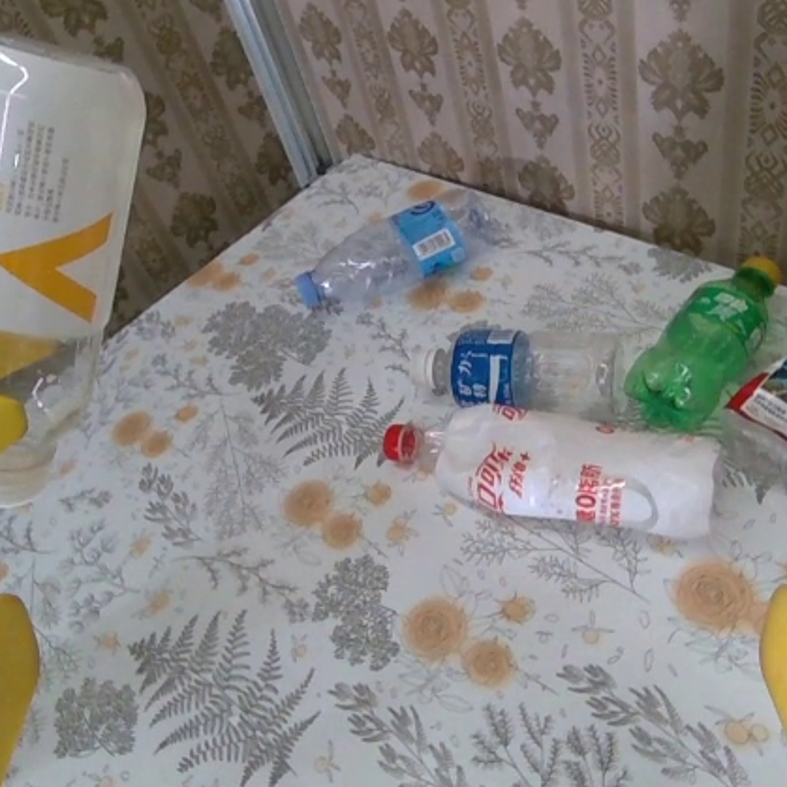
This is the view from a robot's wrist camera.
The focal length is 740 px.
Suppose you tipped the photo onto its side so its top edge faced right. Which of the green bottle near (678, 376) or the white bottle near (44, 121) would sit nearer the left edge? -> The green bottle
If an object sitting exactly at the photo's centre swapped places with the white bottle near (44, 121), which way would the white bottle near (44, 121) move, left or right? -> Right
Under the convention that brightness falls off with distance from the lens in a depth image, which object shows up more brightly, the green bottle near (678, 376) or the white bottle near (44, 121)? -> The white bottle
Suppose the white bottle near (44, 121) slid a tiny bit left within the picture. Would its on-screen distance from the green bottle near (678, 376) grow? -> Yes
